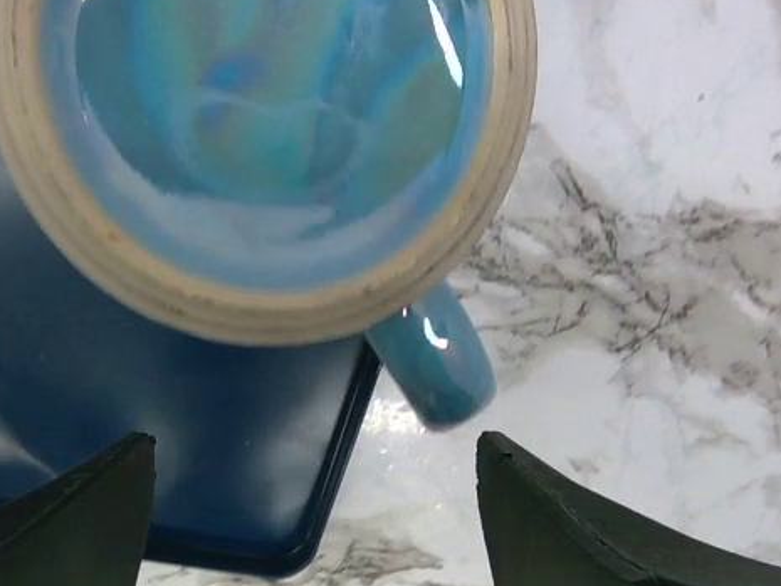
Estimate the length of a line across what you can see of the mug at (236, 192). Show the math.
Actual size ≈ 7.4 cm
Endpoints: (20, 192), (504, 192)
Apparent size = 504 - 20 = 484 px
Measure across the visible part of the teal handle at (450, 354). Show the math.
Actual size ≈ 1.9 cm
Endpoints: (400, 386), (478, 337)
Apparent size = √((478 - 400)² + (386 - 337)²) = 92 px
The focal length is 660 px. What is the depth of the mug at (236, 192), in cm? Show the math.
Distance = focal length × actual size / apparent size = 660 × 7.4 / 484 = 10.1 cm
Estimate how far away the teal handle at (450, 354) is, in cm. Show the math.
Distance = focal length × actual size / apparent size = 660 × 1.9 / 92 = 13.6 cm
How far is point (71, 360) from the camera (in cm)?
21.2
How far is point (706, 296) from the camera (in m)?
0.243
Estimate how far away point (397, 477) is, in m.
0.245
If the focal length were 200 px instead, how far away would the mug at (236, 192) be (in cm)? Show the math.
Distance = focal length × actual size / apparent size = 200 × 7.4 / 484 = 3.1 cm
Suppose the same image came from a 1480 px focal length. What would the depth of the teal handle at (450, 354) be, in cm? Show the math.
Distance = focal length × actual size / apparent size = 1480 × 1.9 / 92 = 30.6 cm
